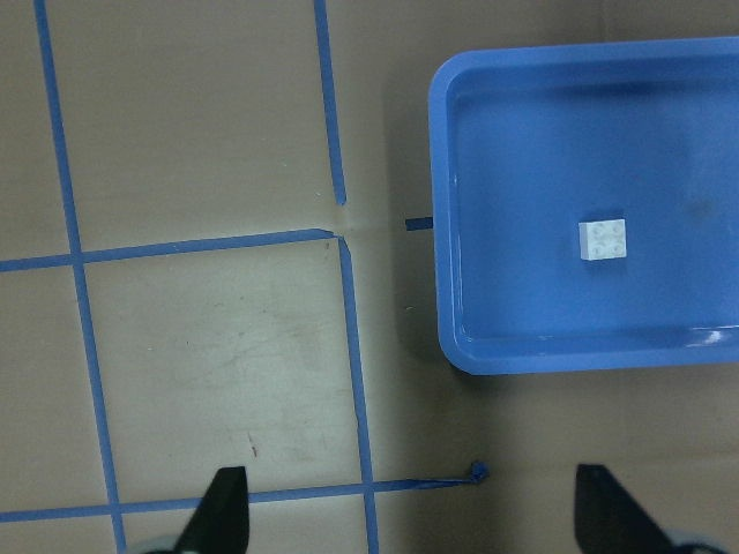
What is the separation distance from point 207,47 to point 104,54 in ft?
0.296

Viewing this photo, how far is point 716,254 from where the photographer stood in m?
0.470

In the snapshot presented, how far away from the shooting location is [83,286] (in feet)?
1.586

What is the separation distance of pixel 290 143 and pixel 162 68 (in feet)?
0.418

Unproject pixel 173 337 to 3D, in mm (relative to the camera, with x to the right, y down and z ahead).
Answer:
(-183, 56, 487)

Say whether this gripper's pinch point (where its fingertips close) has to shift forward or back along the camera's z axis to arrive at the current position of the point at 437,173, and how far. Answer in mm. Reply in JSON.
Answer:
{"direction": "forward", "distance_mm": 276}

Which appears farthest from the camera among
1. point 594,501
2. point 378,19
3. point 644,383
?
point 644,383

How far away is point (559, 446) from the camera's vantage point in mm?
493

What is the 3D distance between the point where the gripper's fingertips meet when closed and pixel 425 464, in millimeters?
358

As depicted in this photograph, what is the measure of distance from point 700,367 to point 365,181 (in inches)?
13.62

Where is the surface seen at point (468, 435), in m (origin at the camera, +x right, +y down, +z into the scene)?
(0.086, 0.147, 0.493)

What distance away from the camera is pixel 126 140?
1.539 ft

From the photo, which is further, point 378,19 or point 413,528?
point 413,528

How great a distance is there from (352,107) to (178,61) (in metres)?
0.156

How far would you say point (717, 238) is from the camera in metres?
0.469

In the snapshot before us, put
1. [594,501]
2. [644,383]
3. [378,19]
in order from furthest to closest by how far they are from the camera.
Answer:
[644,383] → [378,19] → [594,501]

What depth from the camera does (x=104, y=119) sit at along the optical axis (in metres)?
0.467

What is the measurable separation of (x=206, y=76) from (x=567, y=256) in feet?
1.158

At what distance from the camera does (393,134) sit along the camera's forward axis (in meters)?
0.465

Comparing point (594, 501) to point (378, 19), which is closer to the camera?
point (594, 501)

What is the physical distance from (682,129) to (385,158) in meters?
0.258

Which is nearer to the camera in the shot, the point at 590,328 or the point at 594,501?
the point at 594,501

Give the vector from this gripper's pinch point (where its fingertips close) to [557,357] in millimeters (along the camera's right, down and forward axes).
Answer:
(143, 10, 293)

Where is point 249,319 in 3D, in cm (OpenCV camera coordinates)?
(-11.3, 3.9, 48.4)

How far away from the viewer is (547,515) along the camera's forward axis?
1.640 ft

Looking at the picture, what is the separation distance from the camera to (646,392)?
0.486 meters

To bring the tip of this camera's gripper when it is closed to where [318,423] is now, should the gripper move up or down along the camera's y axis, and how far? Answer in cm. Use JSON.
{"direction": "down", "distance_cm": 7.7}
